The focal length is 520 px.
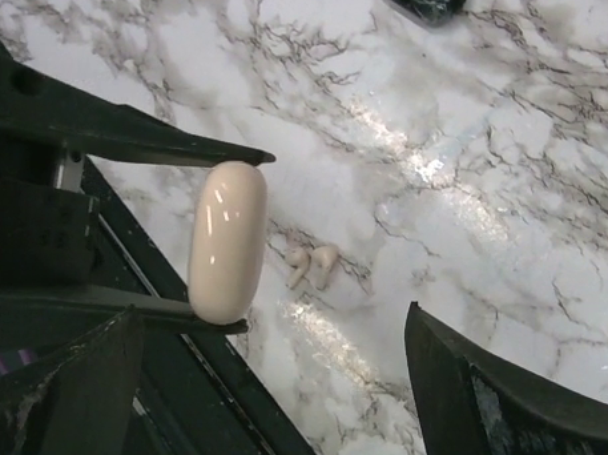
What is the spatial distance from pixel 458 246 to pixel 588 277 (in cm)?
8.1

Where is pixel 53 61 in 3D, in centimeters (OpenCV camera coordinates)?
(-25.7, -17.0, 53.6)

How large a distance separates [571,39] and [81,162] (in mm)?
317

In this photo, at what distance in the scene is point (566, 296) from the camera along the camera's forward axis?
0.326m

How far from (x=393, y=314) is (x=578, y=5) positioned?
24.0 cm

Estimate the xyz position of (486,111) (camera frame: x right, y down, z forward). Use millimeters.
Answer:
(125, -80, 365)

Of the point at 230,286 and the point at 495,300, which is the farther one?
the point at 495,300

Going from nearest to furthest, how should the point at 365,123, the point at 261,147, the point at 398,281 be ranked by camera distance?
the point at 398,281 < the point at 365,123 < the point at 261,147

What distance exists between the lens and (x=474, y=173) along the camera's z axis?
1.182ft

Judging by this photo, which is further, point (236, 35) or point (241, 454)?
point (236, 35)

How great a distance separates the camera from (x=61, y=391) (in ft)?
0.305

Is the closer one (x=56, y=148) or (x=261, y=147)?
(x=56, y=148)

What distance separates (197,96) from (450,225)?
24.5 centimetres

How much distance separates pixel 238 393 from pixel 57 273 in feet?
0.742

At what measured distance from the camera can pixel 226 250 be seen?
0.158 m

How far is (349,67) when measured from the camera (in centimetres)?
41.0

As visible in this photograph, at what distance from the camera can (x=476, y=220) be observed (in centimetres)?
35.4

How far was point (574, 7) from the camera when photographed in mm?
356

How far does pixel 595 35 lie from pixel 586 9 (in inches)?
0.76

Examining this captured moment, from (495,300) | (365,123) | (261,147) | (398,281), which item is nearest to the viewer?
(495,300)

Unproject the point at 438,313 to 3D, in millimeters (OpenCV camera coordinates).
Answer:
(91, 58, 352)

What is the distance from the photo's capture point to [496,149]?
0.357 meters

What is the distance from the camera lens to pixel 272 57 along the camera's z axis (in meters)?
0.437
